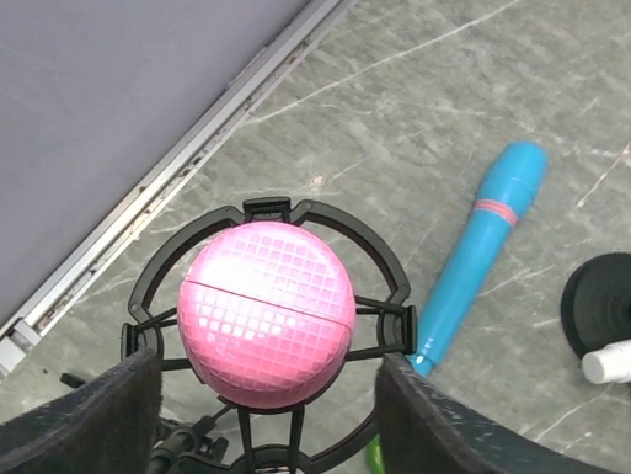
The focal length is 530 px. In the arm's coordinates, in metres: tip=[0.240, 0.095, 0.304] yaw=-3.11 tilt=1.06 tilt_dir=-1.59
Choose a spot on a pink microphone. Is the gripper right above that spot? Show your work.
Pink microphone: pixel (267, 307)
Spot straight below the gripper: (268, 361)
Offset right in the image ≈ -0.003 m
Offset up in the image ≈ 0.008 m
Image right, in the arm's axes = (cos(yaw), sin(yaw)) = (cos(-3.11), sin(-3.11)) = (-1.000, -0.032)
Image up, in the arm's axes = (-sin(yaw), cos(yaw)) = (0.032, -1.000)
Move = offset right · image right + offset up · image up = -0.003 · (-1.000, -0.032) + 0.008 · (0.032, -1.000) = (0.003, -0.008) m
Target = tip + move = (0.240, 0.095) + (0.003, -0.008) = (0.243, 0.087) m
Distance to move = √(0.003² + (-0.008)²) = 0.009 m
Lined up (within 0.02 m)? 0.009 < 0.02, so yes
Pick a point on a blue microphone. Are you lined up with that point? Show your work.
Blue microphone: pixel (514, 177)
Spot straight below the gripper: (268, 361)
Offset right in the image ≈ 0.212 m
Offset up in the image ≈ 0.166 m
Image right, in the arm's axes = (cos(yaw), sin(yaw)) = (cos(-3.11), sin(-3.11)) = (-1.000, -0.032)
Image up, in the arm's axes = (-sin(yaw), cos(yaw)) = (0.032, -1.000)
Move = offset right · image right + offset up · image up = 0.212 · (-1.000, -0.032) + 0.166 · (0.032, -1.000) = (-0.207, -0.173) m
Target = tip + move = (0.240, 0.095) + (-0.207, -0.173) = (0.033, -0.078) m
Distance to move = √((-0.207)² + (-0.173)²) = 0.270 m
Lined up (within 0.02 m)? 0.270 ≥ 0.02, so no
